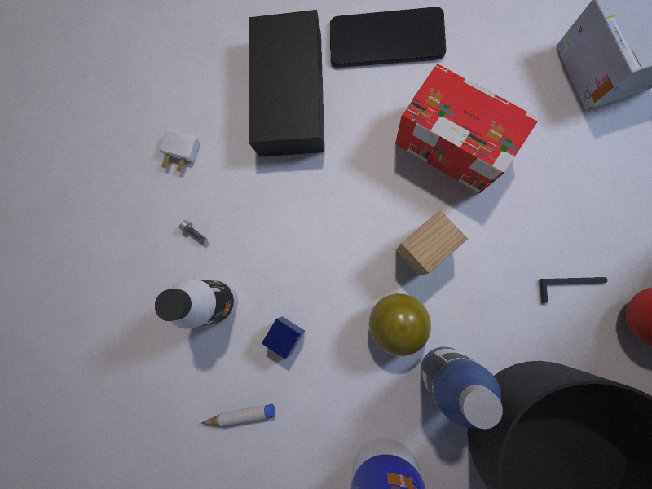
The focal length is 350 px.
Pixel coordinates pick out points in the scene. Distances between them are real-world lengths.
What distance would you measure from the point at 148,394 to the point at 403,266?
0.35 metres

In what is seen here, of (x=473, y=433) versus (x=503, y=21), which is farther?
(x=503, y=21)

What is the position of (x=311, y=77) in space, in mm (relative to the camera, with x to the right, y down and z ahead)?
(-17, -201, 415)

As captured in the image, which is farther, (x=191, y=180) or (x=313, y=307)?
(x=191, y=180)

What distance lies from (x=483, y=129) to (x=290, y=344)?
0.31 m

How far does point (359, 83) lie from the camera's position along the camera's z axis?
0.46 meters

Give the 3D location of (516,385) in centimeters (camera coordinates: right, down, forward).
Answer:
(18.6, 13.9, 33.8)

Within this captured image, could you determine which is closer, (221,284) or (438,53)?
(221,284)

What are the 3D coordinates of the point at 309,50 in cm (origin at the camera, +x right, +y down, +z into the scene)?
(-2.0, -23.6, 42.0)

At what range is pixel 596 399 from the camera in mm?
374

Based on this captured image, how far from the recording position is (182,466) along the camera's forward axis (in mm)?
415

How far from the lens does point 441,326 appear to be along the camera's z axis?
0.41 metres

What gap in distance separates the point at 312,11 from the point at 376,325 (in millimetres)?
385

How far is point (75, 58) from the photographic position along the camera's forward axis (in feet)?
1.67

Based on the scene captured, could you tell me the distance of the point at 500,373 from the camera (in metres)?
0.39

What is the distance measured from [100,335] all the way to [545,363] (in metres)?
0.54

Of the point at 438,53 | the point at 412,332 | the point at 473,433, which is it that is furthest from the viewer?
the point at 438,53

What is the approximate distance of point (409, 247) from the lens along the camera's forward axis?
35.8 centimetres

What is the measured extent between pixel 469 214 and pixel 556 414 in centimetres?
23.8

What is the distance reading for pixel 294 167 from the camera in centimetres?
45.0

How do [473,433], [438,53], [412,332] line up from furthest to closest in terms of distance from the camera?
[438,53] > [473,433] > [412,332]

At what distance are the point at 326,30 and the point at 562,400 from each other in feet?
1.76

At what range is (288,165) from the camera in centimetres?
45.1
